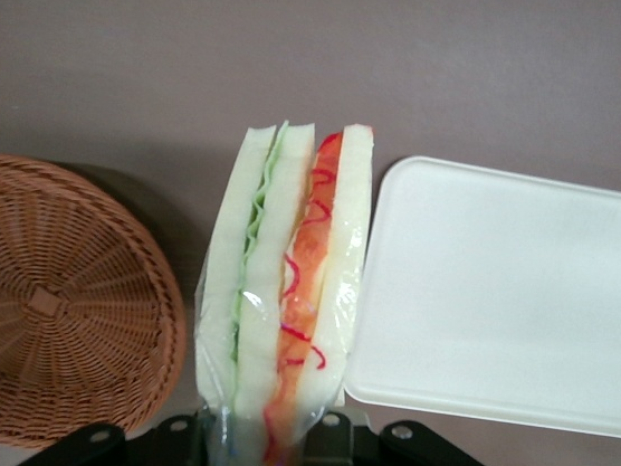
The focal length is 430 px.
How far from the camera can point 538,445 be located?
485 mm

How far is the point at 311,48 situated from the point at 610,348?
0.432 m

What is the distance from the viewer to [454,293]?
1.419 ft

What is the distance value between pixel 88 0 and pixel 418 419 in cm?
51.9

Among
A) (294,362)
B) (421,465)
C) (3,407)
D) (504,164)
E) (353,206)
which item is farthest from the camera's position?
(3,407)

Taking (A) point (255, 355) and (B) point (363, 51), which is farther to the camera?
(B) point (363, 51)

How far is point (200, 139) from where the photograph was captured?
400 millimetres

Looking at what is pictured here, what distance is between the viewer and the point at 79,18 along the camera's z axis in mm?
375

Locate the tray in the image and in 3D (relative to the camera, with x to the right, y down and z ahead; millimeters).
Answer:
[524,295], at (219, 64, 432)

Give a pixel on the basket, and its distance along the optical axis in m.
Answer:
[60, 300], 0.426 m

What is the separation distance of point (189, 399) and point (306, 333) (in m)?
0.405

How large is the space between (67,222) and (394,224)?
30.6 cm

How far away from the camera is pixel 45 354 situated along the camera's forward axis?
44.8cm

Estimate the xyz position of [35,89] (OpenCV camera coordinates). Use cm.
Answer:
(-24.3, -12.6, 39.2)

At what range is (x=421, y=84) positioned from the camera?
0.382m

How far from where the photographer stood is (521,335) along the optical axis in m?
0.444

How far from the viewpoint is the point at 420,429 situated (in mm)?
107

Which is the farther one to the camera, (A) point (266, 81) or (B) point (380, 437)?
(A) point (266, 81)

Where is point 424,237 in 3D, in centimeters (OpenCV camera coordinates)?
(11.1, 0.4, 41.7)
